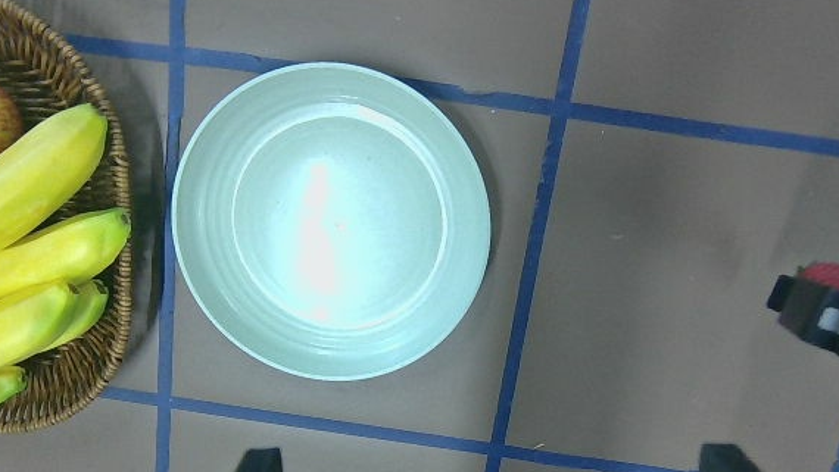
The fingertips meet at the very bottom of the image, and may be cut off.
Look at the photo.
Q: How far must the end effector move forward until its tips are level with the plate at pixel x=331, y=211, in inches? Use a full sentence.
A: Along the tool axis, the plate at pixel x=331, y=211 sits beyond the tool tip by 11.5 inches.
Q: In order to align with the plate at pixel x=331, y=211, should the arm translate left or right? Use a full sentence.
A: Relative to the gripper, the plate at pixel x=331, y=211 is on the left.
Q: How far do you have to raise or lower the gripper, in its own frame, to point straight at the plate at pixel x=331, y=211, in inches? Use a full sentence.
A: The up/down offset of the plate at pixel x=331, y=211 from the tool axis, in the gripper's own frame, is 1.3 inches up.
